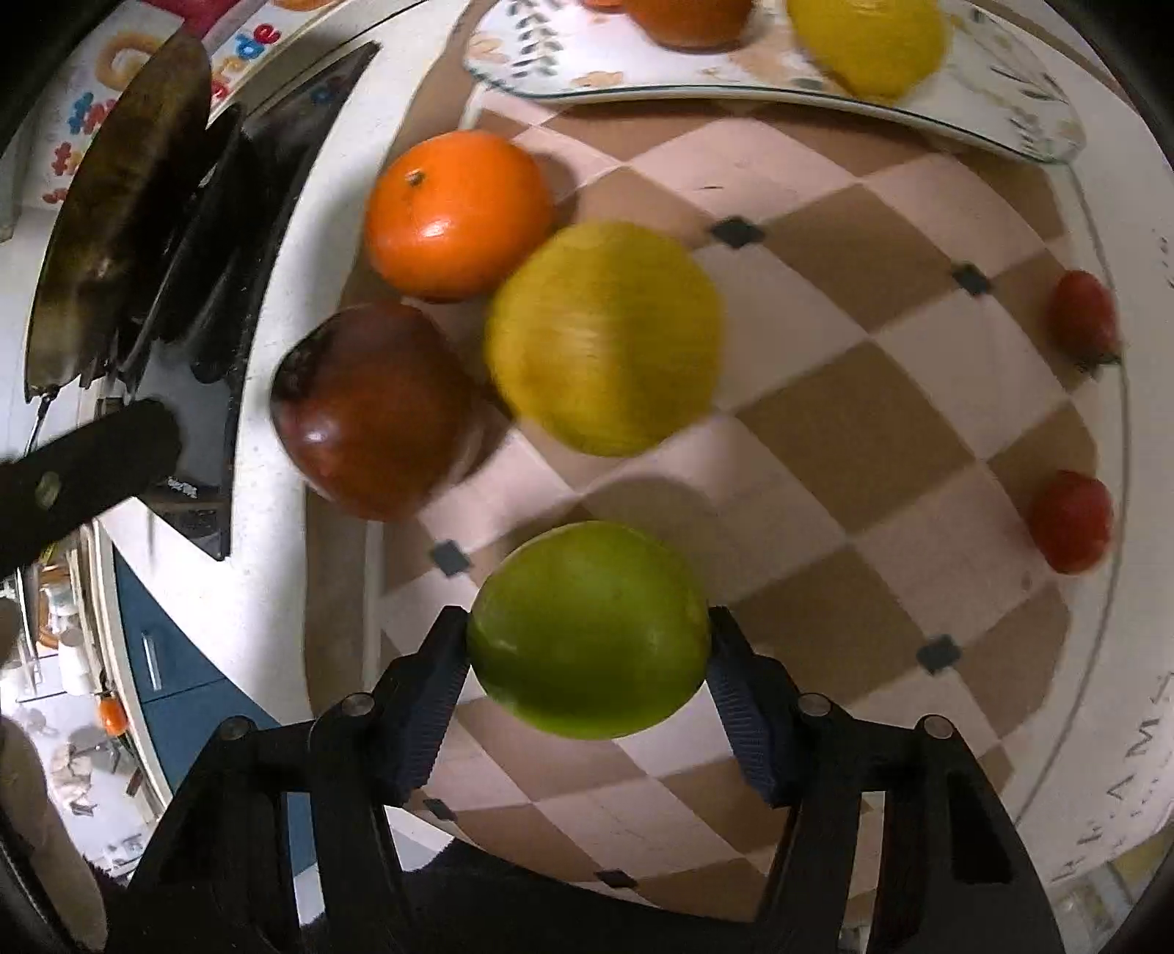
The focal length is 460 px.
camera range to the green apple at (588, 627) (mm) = 91
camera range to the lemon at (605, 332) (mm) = 88
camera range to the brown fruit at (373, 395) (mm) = 99
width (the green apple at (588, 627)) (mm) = 56
